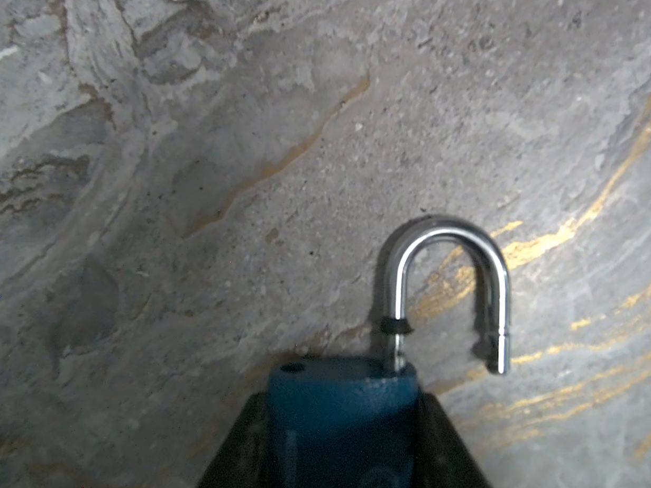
[INFO] fingertips to the blue padlock near 341,450: 0.018 m
